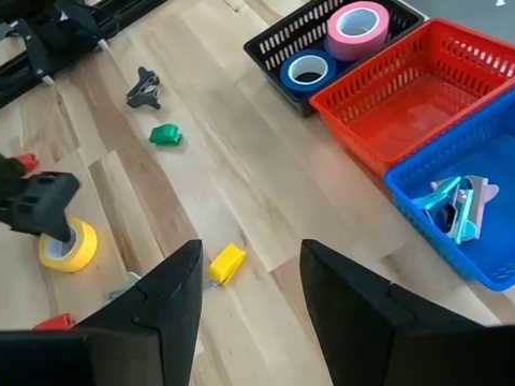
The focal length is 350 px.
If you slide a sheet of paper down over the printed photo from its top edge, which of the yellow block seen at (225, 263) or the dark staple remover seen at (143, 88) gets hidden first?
The dark staple remover
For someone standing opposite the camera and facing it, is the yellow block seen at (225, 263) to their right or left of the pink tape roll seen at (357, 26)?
Right
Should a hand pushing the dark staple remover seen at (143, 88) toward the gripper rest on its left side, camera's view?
Yes
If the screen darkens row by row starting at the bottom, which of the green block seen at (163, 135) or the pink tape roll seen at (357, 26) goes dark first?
The green block
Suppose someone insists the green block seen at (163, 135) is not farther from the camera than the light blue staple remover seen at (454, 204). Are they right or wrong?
Wrong
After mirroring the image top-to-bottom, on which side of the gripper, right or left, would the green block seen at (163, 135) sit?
Left
